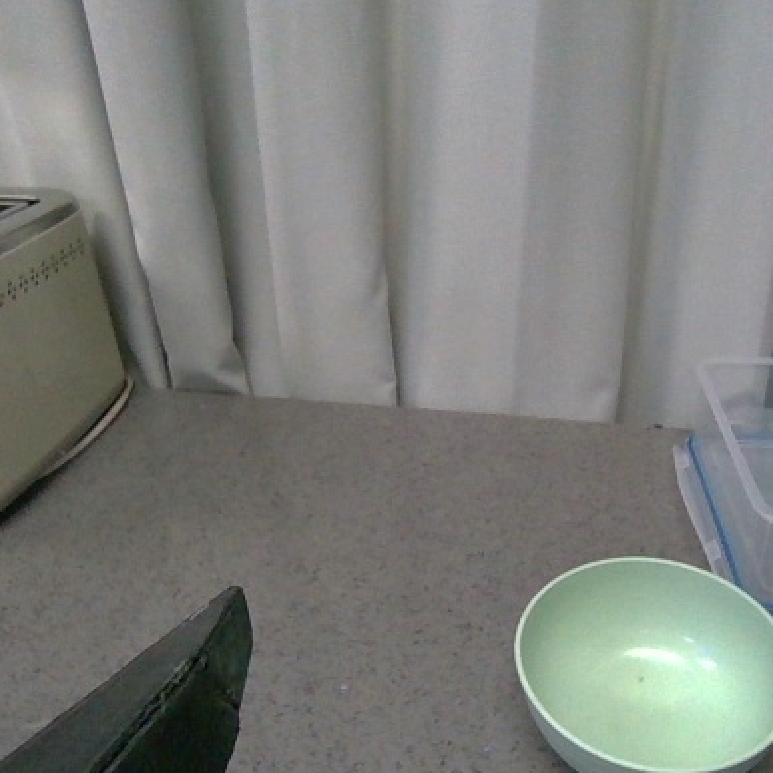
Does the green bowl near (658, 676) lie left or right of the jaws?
right
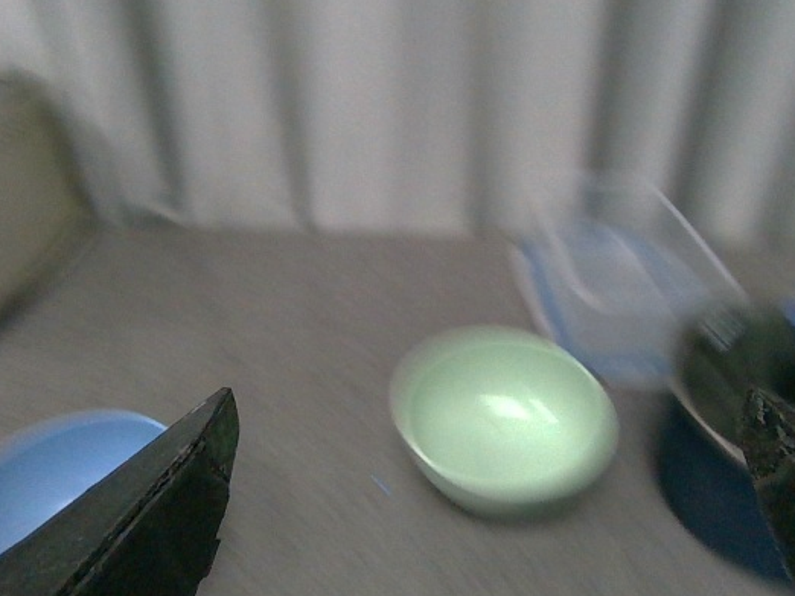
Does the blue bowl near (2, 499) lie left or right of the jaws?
left
